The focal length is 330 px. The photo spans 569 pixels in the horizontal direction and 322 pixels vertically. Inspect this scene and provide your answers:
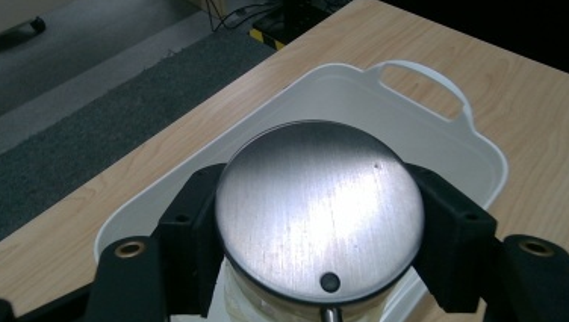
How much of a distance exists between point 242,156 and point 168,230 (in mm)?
26

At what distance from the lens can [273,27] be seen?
1.537 metres

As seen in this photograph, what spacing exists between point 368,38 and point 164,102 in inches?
41.80

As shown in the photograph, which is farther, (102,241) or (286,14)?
(286,14)

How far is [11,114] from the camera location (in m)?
1.347

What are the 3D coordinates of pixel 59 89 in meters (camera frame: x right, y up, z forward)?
(-0.989, 0.313, 1.420)

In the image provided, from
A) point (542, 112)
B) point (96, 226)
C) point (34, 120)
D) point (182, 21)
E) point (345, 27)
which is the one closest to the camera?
point (96, 226)

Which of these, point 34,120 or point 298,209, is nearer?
point 298,209

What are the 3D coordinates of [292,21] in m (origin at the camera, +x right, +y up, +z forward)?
(0.037, 0.637, 1.514)

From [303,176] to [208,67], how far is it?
1484 mm

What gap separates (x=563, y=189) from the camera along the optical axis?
1.064ft

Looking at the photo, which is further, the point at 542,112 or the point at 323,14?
the point at 323,14

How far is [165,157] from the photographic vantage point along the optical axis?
368mm

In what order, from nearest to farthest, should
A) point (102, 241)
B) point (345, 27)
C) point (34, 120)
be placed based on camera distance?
point (102, 241)
point (345, 27)
point (34, 120)

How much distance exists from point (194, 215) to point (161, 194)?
18.3 centimetres

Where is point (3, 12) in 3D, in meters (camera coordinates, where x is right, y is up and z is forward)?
(-0.921, 0.487, 1.061)

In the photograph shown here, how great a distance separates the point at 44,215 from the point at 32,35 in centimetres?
185.4

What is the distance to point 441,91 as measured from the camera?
0.411 metres

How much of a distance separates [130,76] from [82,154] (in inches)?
17.35

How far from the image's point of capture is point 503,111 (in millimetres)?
387

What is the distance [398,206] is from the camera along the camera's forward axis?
77mm

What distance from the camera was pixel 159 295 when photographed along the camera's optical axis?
0.174 feet

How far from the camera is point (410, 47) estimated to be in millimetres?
464
